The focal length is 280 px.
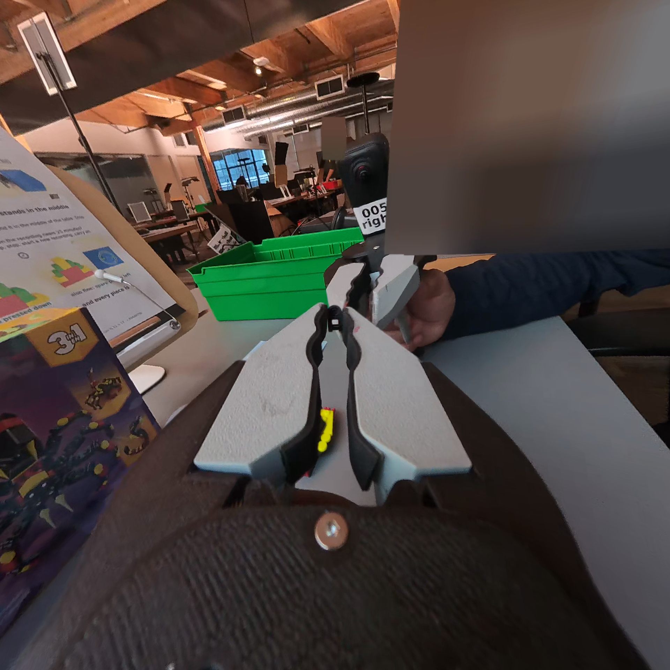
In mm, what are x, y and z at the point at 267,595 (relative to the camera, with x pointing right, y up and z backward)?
(-10, -39, -43)

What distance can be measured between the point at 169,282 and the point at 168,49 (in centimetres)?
507.5

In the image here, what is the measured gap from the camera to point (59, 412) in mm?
181

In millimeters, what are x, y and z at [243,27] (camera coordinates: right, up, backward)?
(-1067, 3593, -3287)

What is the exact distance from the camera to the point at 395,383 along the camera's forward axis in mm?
87

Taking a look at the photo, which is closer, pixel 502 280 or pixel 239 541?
pixel 239 541

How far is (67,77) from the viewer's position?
5.293 feet

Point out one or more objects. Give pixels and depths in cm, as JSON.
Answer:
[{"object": "stand", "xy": [72, 235], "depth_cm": 30.3}, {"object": "grey table", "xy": [507, 399], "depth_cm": 24.5}, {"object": "green bin", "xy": [268, 282], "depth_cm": 44.1}]

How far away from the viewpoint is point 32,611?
16.3 cm

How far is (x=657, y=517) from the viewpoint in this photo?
0.506 ft

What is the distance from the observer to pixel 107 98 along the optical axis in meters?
4.010

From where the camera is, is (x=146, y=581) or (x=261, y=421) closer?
(x=146, y=581)

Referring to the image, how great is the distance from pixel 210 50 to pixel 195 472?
5.177 m

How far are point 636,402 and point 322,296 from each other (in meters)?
1.161

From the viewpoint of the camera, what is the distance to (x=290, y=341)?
0.105 meters

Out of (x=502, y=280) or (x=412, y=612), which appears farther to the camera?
(x=502, y=280)

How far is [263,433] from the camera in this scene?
0.071 m
